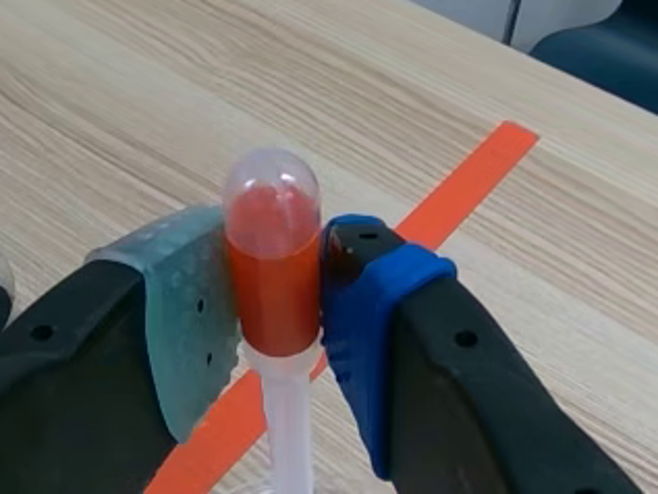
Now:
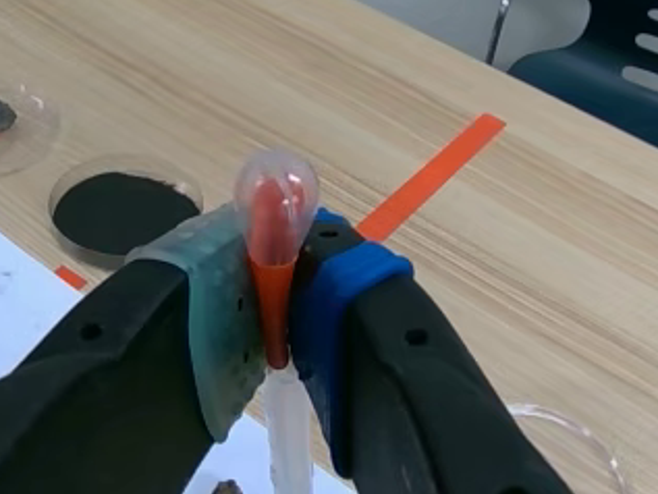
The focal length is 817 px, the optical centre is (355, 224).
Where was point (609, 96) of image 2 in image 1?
[653, 82]
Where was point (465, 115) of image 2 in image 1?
[478, 125]
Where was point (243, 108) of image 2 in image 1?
[125, 125]
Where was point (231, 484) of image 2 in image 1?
out of view
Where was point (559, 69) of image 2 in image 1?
[591, 50]
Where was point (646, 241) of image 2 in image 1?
out of view
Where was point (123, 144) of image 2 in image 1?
out of view
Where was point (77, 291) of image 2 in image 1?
out of view
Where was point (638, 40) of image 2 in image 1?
out of view
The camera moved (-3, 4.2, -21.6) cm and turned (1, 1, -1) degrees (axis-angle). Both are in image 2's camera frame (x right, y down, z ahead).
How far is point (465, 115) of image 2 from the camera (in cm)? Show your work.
Same point in image 1: (478, 125)
Lens distortion: small
Corrected for the turn = (478, 125) rotated by (-1, -1, 1) degrees = (465, 142)
Parallax in y = 142 - 115 = 27 px
Pixels from centre = 142 - 224 = -82 px
Depth = (focal length * move down - pixels from centre * move ahead) / parallax = (817 * 4.2 - (-82) * (-21.6)) / 27 = (3431.4 - 1771.2) / 27 = 1660.2 / 27 = 61.5 cm
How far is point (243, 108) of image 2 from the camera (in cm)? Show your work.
Same point in image 1: (125, 125)
Lens distortion: small
Corrected for the turn = (125, 125) rotated by (-1, -1, 1) degrees = (112, 135)
Parallax in x = 112 - 243 = -131 px
Pixels from centre = 112 - 355 = -243 px
Depth = (focal length * move right - pixels from centre * move ahead) / parallax = (817 * (-3) - (-243) * (-21.6)) / (-131) = (-2451 - 5248.8) / (-131) = -7699.8 / (-131) = 58.8 cm
